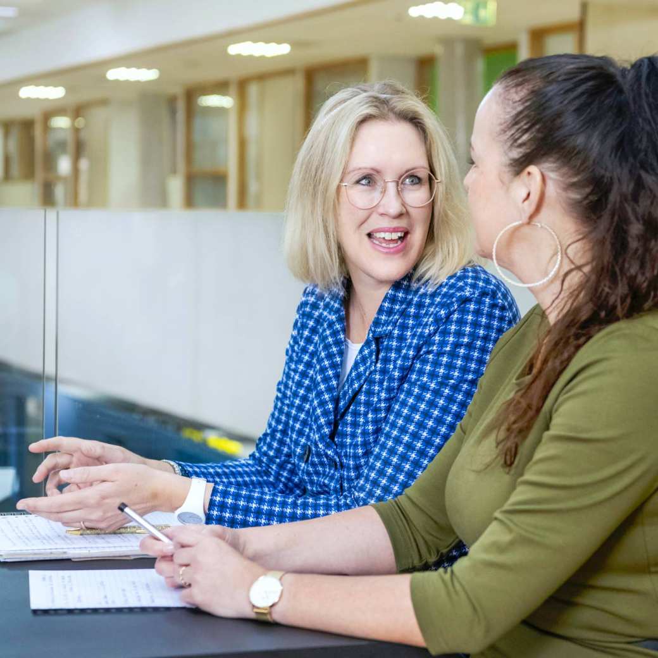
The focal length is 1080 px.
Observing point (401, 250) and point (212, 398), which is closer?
point (401, 250)

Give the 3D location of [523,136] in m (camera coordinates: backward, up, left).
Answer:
(-1.18, 0.21, -0.21)

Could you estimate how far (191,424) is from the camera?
3697 mm

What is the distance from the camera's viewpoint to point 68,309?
2924mm

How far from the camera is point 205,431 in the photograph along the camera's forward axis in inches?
148

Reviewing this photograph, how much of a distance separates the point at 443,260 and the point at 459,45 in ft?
22.0

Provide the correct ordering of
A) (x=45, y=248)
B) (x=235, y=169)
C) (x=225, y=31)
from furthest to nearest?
(x=235, y=169)
(x=225, y=31)
(x=45, y=248)

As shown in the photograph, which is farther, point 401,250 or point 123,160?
point 123,160

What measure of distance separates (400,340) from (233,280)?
1901 millimetres

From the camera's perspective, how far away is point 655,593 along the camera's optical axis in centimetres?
109

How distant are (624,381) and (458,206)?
808 millimetres

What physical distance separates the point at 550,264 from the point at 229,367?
2.54 meters

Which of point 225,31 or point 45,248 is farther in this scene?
point 225,31

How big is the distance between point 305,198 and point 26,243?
1260 millimetres

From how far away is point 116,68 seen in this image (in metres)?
10.3

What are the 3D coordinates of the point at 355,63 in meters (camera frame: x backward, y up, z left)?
(-8.95, 2.20, -0.22)

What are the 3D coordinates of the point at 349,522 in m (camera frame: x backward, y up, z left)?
(-1.38, -0.25, -0.03)

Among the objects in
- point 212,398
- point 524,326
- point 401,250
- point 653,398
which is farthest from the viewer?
point 212,398

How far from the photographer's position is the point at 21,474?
3.14 m

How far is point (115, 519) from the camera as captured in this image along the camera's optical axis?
145cm

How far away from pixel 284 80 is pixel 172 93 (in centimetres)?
177

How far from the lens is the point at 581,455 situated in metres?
1.03

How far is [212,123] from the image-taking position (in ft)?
34.6
